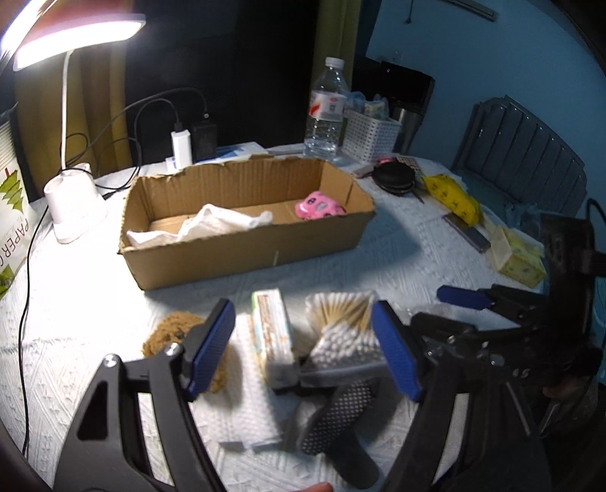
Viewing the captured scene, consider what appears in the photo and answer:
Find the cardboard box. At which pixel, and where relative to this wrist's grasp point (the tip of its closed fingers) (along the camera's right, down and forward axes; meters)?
(242, 242), offset (-0.049, -0.036, 0.062)

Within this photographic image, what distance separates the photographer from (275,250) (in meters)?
0.223

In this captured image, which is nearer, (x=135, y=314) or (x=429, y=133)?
(x=135, y=314)

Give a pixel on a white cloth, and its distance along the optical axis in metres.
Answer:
(212,223), 0.185 metres

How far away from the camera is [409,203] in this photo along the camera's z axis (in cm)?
40.4

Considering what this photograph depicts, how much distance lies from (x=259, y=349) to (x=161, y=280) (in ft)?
0.396

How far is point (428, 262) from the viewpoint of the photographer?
0.958ft

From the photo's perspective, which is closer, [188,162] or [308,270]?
[308,270]

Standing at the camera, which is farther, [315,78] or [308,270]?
[315,78]

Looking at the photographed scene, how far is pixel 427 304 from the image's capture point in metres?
0.237

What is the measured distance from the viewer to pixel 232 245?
191mm

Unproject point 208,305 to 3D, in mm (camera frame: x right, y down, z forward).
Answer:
(-87, 57, 201)

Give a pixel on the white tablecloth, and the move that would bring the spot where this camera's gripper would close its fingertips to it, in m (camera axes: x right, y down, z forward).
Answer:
(398,257), offset (0.129, -0.017, 0.158)

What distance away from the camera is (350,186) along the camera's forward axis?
0.283 meters

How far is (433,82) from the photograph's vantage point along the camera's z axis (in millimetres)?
1249

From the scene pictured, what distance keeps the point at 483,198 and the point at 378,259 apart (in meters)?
1.716

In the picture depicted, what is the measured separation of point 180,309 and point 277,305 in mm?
102

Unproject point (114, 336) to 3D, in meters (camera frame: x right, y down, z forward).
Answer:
(-0.172, 0.085, 0.151)

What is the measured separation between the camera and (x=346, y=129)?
505mm

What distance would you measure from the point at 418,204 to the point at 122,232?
46.0 centimetres
